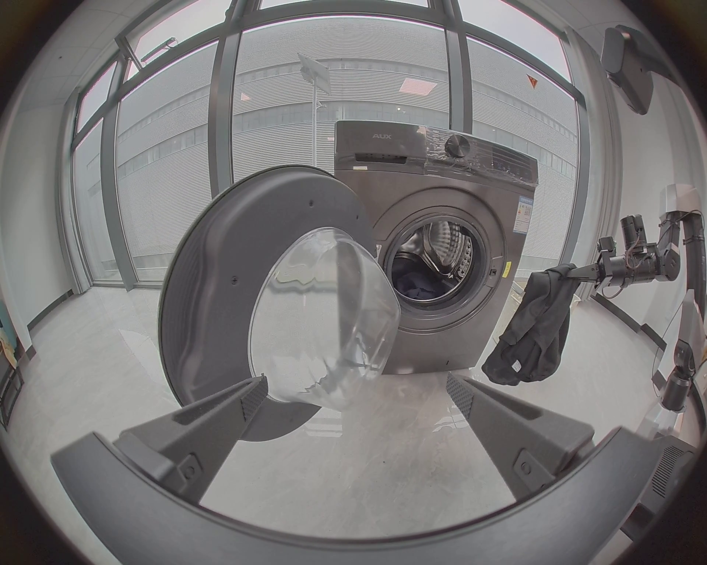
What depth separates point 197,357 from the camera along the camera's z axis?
12.9 cm

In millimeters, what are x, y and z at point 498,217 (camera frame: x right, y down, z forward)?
(405, -181, 437)

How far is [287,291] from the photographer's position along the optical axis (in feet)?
0.700

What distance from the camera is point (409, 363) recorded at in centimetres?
67.9

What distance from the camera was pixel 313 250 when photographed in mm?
241

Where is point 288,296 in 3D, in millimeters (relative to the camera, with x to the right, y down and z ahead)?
(-75, 17, 215)

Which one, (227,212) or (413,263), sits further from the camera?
(413,263)

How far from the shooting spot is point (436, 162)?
0.383 meters

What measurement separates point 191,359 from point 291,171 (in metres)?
0.215

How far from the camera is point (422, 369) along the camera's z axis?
0.696m

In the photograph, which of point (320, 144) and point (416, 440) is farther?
point (320, 144)

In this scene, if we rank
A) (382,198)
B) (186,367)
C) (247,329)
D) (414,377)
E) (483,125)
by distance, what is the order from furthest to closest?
(483,125)
(414,377)
(382,198)
(247,329)
(186,367)

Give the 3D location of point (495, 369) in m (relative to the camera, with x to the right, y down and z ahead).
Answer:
(0.358, 0.221, 0.385)

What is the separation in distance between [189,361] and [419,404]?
0.709 m

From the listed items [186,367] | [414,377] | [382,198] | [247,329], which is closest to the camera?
[186,367]

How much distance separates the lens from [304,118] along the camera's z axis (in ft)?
2.993

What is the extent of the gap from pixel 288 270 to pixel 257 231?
0.200ft

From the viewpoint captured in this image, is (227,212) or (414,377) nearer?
(227,212)

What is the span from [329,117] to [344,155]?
87.1 centimetres

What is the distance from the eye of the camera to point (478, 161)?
37.2 cm

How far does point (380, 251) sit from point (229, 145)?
4.092ft

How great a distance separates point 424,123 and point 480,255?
98.7 centimetres

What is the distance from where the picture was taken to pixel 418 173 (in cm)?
40.2
